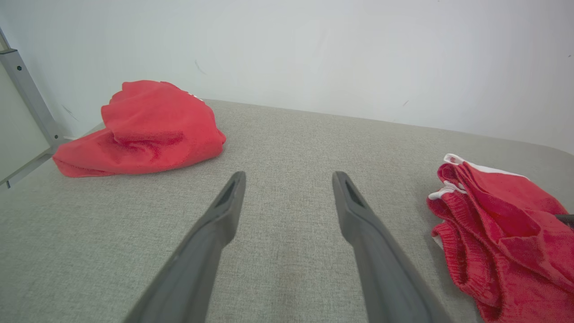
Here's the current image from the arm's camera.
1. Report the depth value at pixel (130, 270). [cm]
~16.4cm
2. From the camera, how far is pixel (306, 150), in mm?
~298mm
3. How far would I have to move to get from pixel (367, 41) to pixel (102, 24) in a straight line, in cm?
~62.9cm
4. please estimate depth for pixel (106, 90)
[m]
~0.593m
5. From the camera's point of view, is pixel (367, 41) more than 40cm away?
yes
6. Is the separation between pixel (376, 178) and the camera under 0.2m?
no
